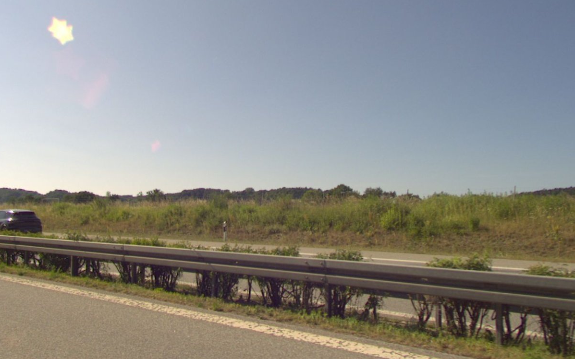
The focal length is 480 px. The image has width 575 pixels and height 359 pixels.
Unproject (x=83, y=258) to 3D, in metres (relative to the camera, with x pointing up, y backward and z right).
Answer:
(-1.51, -8.87, -3.97)

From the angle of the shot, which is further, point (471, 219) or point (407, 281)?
point (471, 219)

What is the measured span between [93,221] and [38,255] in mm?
28422

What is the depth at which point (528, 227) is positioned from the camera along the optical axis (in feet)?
72.5

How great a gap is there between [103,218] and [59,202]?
38.4 ft

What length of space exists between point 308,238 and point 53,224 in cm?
1300

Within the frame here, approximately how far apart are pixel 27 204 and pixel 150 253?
48883 millimetres

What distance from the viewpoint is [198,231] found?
29.8 m

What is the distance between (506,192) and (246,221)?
13694 mm

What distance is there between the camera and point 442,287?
5.26 meters

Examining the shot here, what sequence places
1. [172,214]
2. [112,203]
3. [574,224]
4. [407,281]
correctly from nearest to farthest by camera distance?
[407,281] < [574,224] < [172,214] < [112,203]

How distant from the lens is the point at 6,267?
11781 millimetres

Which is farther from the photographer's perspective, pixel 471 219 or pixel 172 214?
pixel 172 214

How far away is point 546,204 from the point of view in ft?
78.9

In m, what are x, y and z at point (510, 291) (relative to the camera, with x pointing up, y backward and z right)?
(-1.07, -5.04, 2.15)

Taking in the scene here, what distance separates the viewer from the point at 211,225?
29.7 metres

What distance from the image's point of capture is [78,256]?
347 inches

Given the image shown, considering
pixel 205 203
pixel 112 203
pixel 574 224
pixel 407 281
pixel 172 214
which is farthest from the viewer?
pixel 112 203

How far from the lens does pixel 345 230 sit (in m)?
25.5

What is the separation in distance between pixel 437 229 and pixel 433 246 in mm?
1339

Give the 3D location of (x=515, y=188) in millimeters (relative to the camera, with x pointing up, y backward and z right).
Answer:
(-465, -24524, 10567)

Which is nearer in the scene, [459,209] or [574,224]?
[574,224]

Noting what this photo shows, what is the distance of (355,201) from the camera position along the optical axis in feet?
98.2
